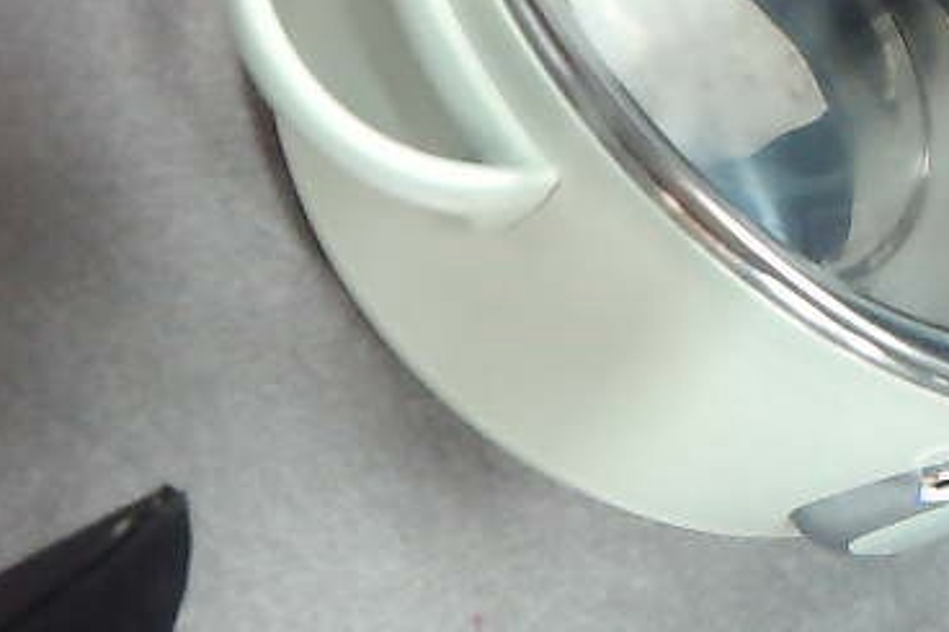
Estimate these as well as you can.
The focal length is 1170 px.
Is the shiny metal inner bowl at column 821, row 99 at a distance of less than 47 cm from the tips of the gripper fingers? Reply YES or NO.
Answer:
YES
